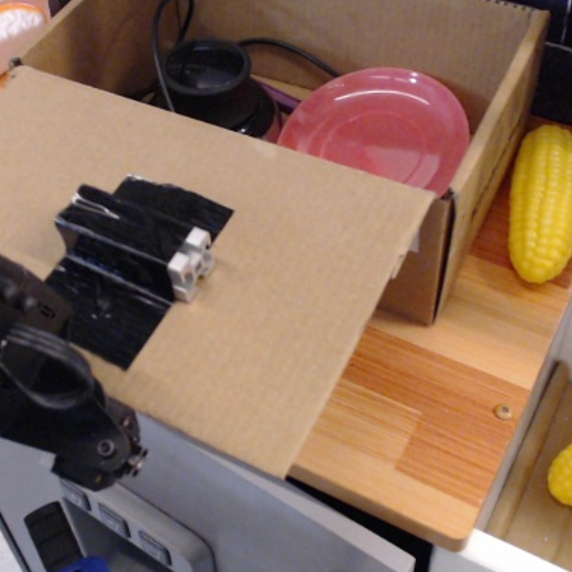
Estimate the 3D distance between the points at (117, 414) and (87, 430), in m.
0.017
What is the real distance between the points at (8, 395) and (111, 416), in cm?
3.7
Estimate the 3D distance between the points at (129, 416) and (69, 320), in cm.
3.7
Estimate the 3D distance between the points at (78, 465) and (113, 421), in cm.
1.7
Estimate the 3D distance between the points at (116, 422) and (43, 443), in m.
0.025
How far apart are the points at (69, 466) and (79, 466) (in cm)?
0.4
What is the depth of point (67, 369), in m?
0.291
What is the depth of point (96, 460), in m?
0.280
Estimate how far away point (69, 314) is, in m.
0.292
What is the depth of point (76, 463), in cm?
29.5
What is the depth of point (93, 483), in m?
0.294
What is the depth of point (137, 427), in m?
0.311
